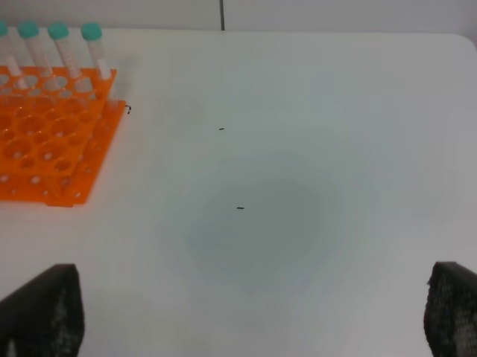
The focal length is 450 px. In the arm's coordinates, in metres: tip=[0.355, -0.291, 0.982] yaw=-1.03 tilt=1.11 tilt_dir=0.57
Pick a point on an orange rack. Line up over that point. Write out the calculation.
Orange rack: pixel (57, 133)
Going straight down, the gripper lands: below the image
Offset right in the image ≈ -0.215 m
Offset up in the image ≈ 0.314 m
Image right, in the arm's axes = (cos(yaw), sin(yaw)) = (cos(-1.03), sin(-1.03)) = (0.515, -0.857)
Image up, in the arm's axes = (-sin(yaw), cos(yaw)) = (0.857, 0.515)
Move = offset right × image right + offset up × image up = -0.215 × (0.515, -0.857) + 0.314 × (0.857, 0.515) = (0.158, 0.346) m
Target = tip + move = (0.355, -0.291) + (0.158, 0.346) = (0.513, 0.055) m
Distance to move = √(0.158² + 0.346²) = 0.380 m
Lined up already (within 0.02 m)? 0.380 ≥ 0.02, so no
